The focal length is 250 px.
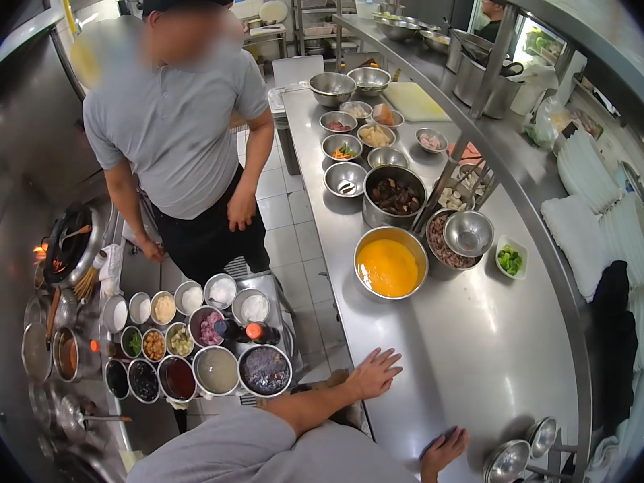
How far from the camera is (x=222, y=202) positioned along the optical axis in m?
0.741

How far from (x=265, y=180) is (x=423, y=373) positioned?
6.428ft

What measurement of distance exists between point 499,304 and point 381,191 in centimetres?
57.2

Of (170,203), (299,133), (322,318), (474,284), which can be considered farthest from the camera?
(322,318)

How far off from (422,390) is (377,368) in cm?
16.6

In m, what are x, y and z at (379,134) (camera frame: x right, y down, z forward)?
(0.237, -0.441, 0.933)

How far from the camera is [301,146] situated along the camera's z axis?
1041 mm

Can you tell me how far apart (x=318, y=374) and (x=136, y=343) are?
1070mm

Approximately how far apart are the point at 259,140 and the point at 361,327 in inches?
25.59

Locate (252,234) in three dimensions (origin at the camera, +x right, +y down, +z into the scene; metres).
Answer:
(-0.348, -0.035, 1.203)

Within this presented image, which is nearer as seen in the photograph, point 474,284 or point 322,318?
point 474,284

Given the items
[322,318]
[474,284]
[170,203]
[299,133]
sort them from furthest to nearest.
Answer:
1. [322,318]
2. [299,133]
3. [474,284]
4. [170,203]

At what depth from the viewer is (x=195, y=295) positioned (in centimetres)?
80.4

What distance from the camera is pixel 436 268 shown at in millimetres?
712

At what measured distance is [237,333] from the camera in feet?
2.160

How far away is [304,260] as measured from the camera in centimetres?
175.1

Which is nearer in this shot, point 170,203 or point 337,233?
point 170,203

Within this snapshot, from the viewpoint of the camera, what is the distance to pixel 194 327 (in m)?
0.704

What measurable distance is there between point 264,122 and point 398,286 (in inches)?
25.94

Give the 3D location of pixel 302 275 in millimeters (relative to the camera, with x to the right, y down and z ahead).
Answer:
(-135, 232, 1686)

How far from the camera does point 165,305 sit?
0.765 meters

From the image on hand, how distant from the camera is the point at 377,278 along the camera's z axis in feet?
2.198

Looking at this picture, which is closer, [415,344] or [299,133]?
[415,344]
